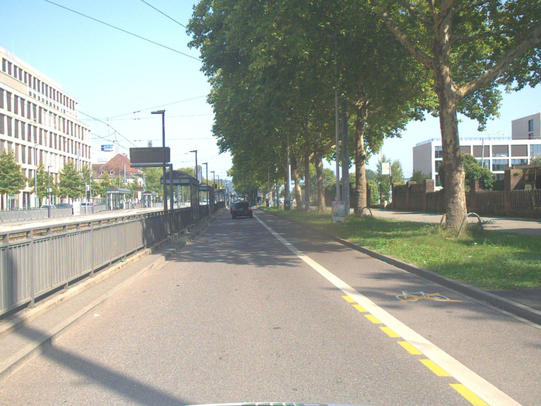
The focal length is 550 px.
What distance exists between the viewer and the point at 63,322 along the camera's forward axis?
6541 mm

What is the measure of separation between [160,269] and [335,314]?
6.38 metres

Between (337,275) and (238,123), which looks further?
(238,123)

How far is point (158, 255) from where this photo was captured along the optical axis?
49.6 ft

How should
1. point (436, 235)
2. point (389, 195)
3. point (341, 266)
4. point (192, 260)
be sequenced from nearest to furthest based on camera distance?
1. point (341, 266)
2. point (192, 260)
3. point (436, 235)
4. point (389, 195)

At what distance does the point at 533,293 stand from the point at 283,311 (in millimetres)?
3895

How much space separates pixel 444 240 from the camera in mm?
17019

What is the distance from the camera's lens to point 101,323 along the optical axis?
22.7 ft

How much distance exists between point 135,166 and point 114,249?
1208cm

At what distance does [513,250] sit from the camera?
532 inches

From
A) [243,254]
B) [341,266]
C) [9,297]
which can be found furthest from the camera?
[243,254]

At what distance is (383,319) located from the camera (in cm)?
729

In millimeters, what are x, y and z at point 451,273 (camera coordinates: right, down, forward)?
(3446, 1273, 10527)

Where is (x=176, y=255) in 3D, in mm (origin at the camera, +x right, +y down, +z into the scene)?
(-2864, 1514, 16519)

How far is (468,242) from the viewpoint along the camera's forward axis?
53.0 ft

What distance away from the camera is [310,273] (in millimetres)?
11744

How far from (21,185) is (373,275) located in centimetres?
6703

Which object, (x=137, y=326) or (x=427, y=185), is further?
(x=427, y=185)

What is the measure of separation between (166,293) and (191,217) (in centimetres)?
2119

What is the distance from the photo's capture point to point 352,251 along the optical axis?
1630 cm

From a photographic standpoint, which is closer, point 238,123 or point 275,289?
point 275,289

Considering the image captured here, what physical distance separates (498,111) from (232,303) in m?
27.4

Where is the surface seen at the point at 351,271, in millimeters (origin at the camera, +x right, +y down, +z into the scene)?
(1763, 1427, 11953)
